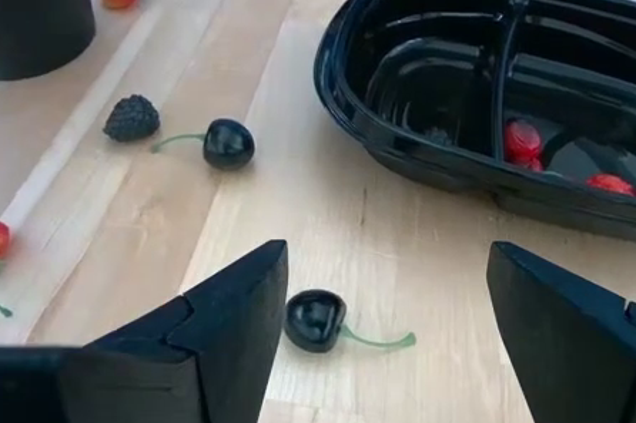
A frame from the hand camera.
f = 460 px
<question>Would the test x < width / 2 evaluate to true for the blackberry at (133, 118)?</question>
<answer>yes</answer>
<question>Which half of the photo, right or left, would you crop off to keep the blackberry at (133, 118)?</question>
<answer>right</answer>
